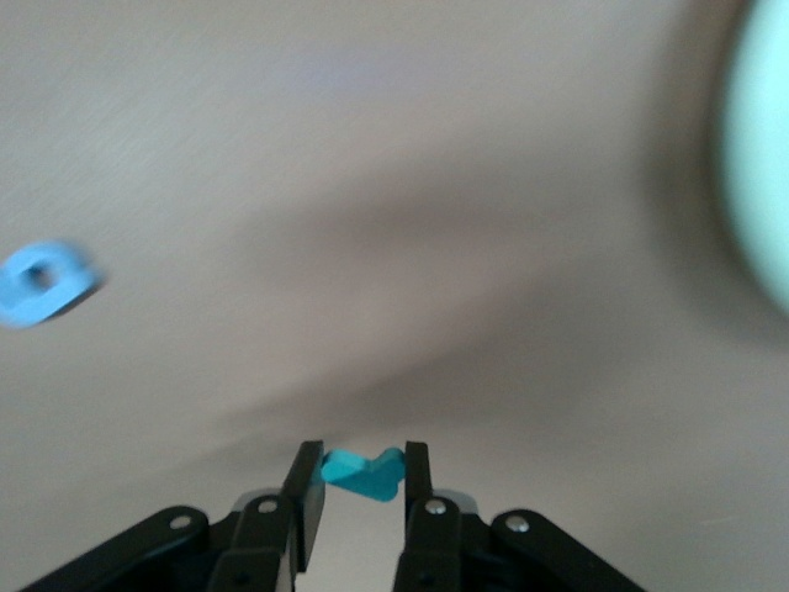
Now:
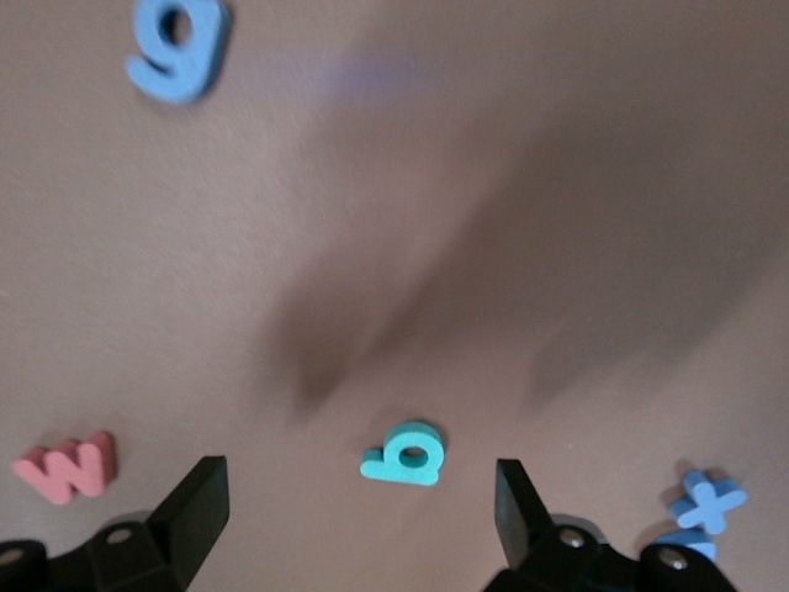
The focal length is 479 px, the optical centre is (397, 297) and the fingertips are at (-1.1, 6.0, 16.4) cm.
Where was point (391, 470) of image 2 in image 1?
out of view
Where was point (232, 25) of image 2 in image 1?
[104, 282]
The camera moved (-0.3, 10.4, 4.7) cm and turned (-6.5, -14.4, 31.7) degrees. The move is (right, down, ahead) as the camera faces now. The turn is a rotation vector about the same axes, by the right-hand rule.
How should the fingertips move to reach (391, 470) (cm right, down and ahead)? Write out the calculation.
In image 1: out of view, so can't triangulate
Depth ≈ 19.3 cm
Right of the camera = (x - centre x) * depth / focal length = (391 - 397) * 19.3 / 479 = -0.2 cm
Down from the camera = (y - centre y) * depth / focal length = (470 - 297) * 19.3 / 479 = 7.0 cm
Offset = (right, down, depth) - fingertips = (-0.2, 7.0, 19.3) - (-1.1, 6.0, 16.4) = (0.9, 1.0, 2.9) cm
Between the fingers? no
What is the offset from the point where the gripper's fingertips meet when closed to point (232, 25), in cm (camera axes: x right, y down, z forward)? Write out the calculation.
In image 1: (104, 282)
Lens distortion: small
Without the rotation = (104, 282) rotated by (6.5, 14.4, -31.7) degrees = (263, 343)
Parallax in y = 343 - 25 = 318 px
Pixels from centre = 343 - 297 = 46 px
Depth = (focal length * move down - pixels from centre * move ahead) / parallax = (479 * 10.4 - 46 * 4.7) / 318 = (4981.6 - 216.2) / 318 = 4765.4 / 318 = 15.0 cm
Right of the camera = (x - centre x) * depth / focal length = (232 - 397) * 15.0 / 479 = -5.2 cm
Down from the camera = (y - centre y) * depth / focal length = (25 - 297) * 15.0 / 479 = -8.5 cm
Offset = (right, down, depth) - fingertips = (-5.2, -8.5, 15.0) - (-1.1, 6.0, 16.4) = (-4.1, -14.5, -1.4) cm
Between the fingers? no
